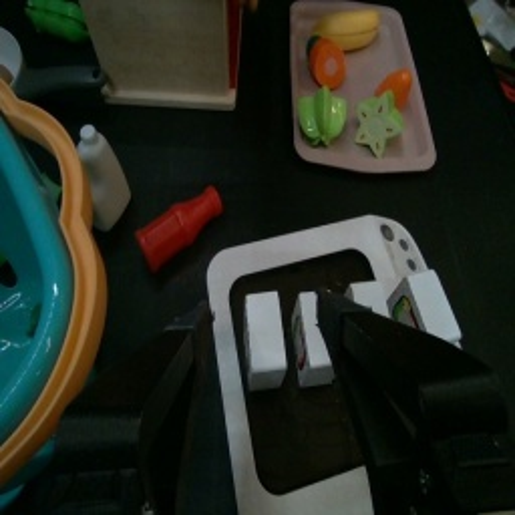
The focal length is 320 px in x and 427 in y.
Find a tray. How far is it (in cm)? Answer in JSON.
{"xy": [413, 151], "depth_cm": 33.2}
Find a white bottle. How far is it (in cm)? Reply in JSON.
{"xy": [107, 184], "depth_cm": 25.6}
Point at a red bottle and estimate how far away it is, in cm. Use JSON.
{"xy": [178, 228], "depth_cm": 25.6}
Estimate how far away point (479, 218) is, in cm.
30.3
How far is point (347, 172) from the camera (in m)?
0.318
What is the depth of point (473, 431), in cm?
7.2
